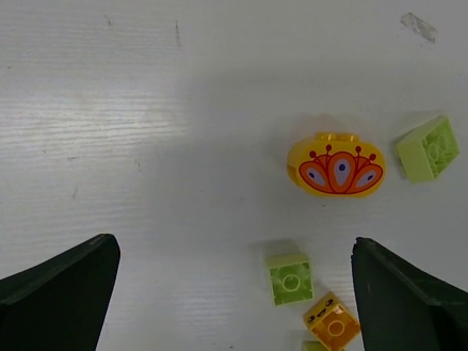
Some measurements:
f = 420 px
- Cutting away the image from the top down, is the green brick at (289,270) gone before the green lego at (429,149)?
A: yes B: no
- B
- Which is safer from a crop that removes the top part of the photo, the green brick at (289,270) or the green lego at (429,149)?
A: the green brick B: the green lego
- A
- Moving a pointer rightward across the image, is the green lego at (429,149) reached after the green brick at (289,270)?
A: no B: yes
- B
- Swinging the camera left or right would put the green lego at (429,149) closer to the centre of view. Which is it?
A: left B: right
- B
